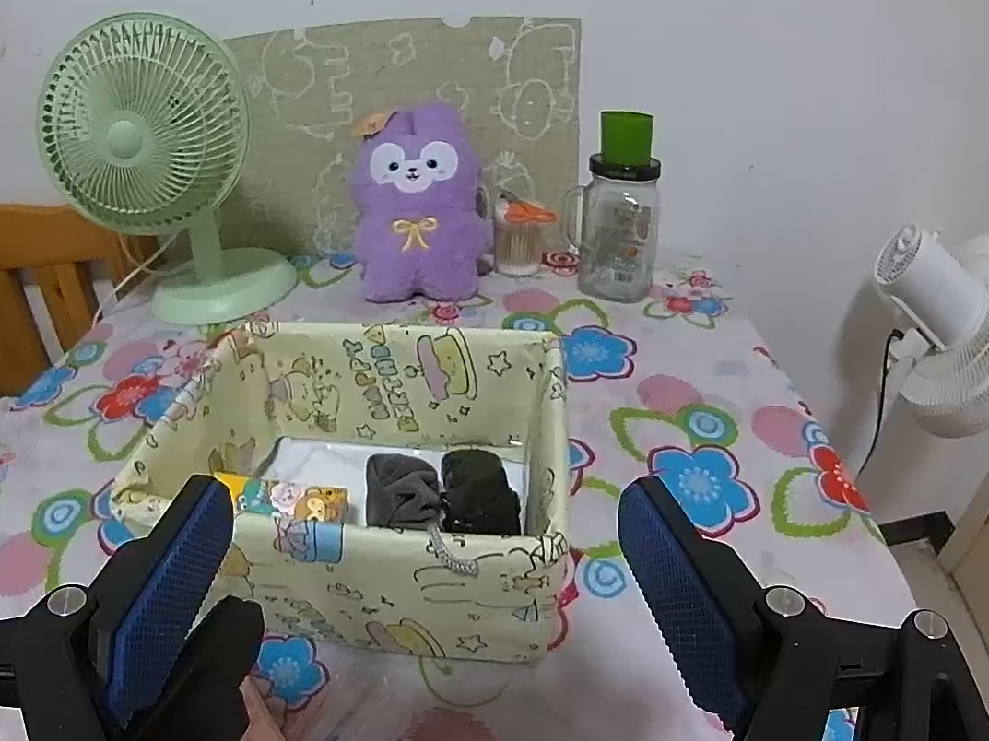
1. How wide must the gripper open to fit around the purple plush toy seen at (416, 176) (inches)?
4.7 inches.
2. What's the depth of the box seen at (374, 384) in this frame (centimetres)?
34.1 centimetres.
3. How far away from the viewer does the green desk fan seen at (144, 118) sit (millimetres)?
418 millimetres.
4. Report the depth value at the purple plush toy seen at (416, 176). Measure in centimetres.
55.9 centimetres.
